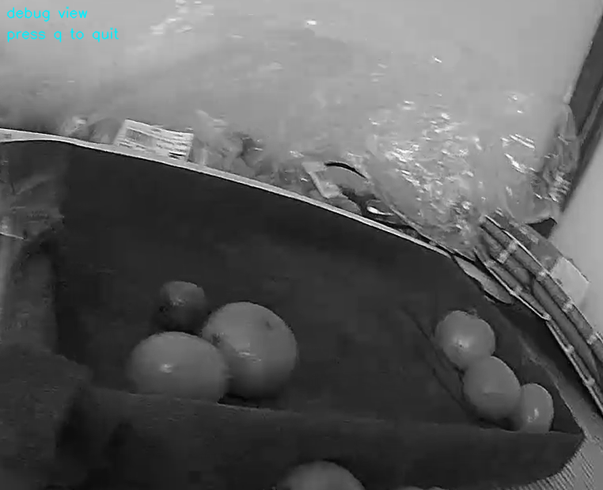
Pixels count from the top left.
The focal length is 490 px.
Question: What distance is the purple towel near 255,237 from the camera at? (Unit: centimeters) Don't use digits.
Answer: Thirty-three centimetres

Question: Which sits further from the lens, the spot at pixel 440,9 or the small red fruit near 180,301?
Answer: The spot at pixel 440,9

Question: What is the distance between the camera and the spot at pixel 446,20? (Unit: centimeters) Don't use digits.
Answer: Fifty-four centimetres

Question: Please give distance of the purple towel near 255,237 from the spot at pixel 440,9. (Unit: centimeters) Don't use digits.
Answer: Forty-two centimetres

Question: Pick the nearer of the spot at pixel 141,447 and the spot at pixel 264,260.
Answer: The spot at pixel 141,447

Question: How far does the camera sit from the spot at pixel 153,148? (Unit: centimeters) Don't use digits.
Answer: Thirty-seven centimetres

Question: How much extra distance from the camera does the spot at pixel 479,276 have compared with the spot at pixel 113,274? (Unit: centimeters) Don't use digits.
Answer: Twenty-eight centimetres

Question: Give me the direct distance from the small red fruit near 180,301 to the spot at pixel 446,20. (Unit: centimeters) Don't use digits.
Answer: Fifty-two centimetres

